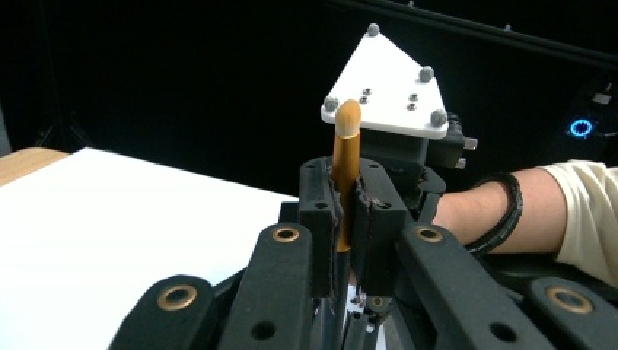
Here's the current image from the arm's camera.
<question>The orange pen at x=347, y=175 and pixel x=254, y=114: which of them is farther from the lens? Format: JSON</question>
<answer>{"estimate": "pixel x=254, y=114"}</answer>
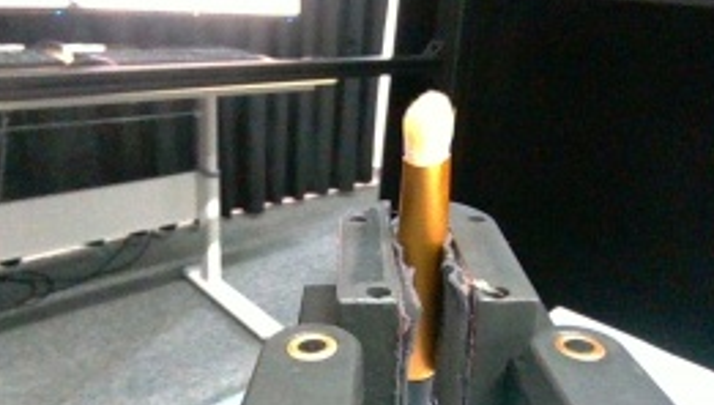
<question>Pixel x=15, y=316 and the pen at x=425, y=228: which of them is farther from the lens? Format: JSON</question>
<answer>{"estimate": "pixel x=15, y=316"}</answer>
